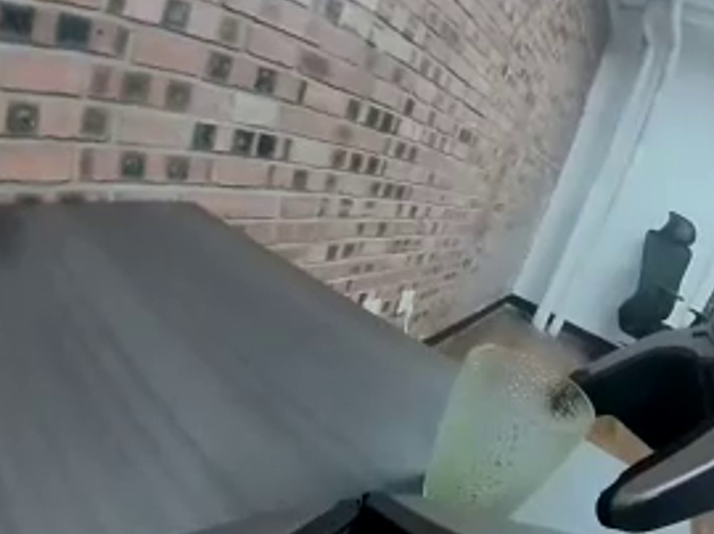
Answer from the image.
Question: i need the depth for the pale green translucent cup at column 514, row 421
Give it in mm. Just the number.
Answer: 166

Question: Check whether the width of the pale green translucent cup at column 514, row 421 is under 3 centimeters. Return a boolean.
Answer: False

